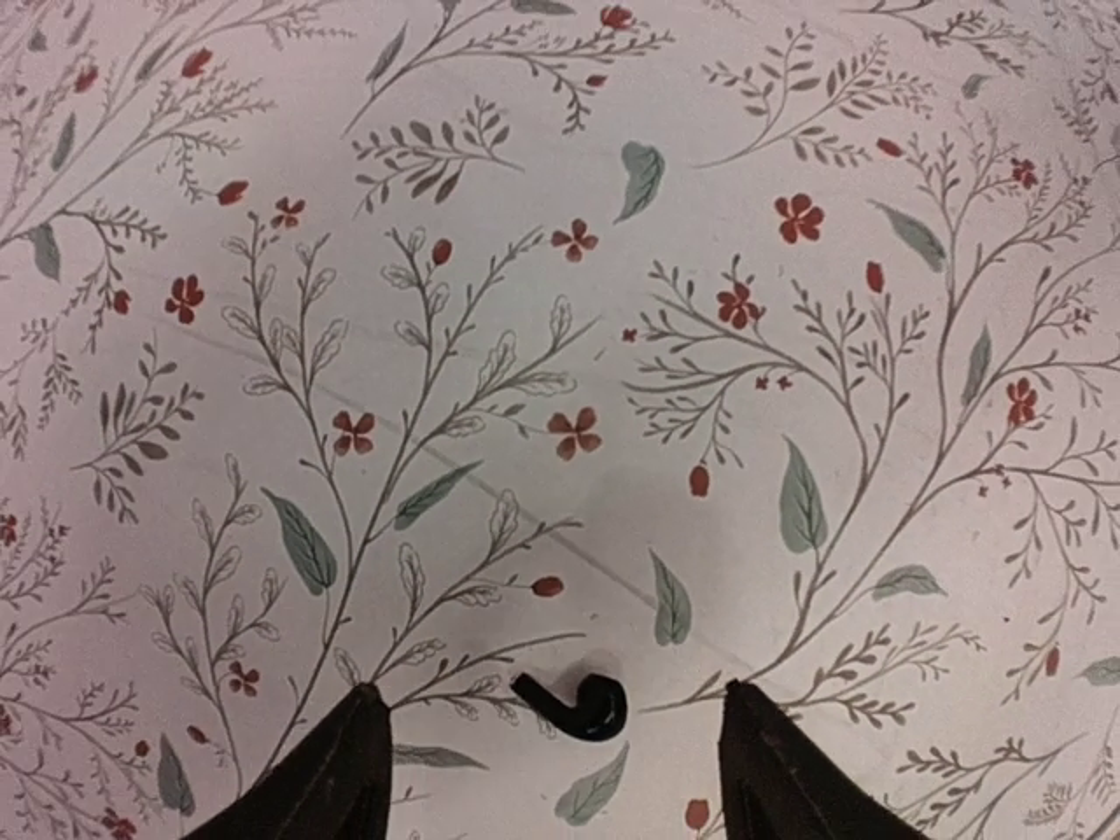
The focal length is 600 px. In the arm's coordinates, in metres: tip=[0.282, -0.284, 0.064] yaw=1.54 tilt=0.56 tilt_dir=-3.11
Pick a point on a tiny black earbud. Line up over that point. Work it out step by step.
Tiny black earbud: at (597, 718)
Where the gripper would land: (565, 629)
Error right in the picture ≈ 0.009 m
Error up in the picture ≈ -0.026 m
Picture right, in the arm's axes = (cos(yaw), sin(yaw)) = (cos(1.54), sin(1.54)) = (0.031, 1.000)
Picture up, in the arm's axes = (-sin(yaw), cos(yaw)) = (-1.000, 0.031)
Move = error right × picture right + error up × picture up = 0.009 × (0.031, 1.000) + (-0.026) × (-1.000, 0.031) = (0.026, 0.008) m
Goal = tip + move = (0.282, -0.284) + (0.026, 0.008) = (0.308, -0.276) m
Length of the move = √(0.026² + 0.008²) = 0.027 m
Lined up before the move (within 0.02 m)? 0.027 ≥ 0.02, so no
